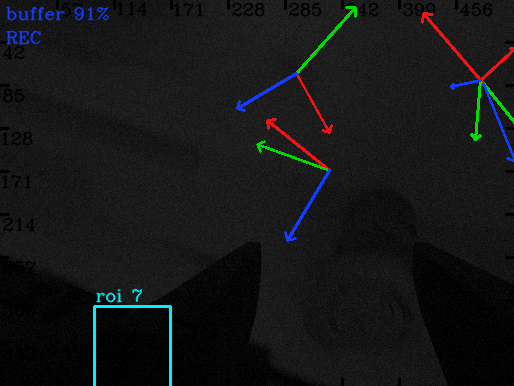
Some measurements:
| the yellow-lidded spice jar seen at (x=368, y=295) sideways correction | Right 1.7 centimeters |
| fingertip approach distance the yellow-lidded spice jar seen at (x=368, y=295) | 2.8 centimeters |
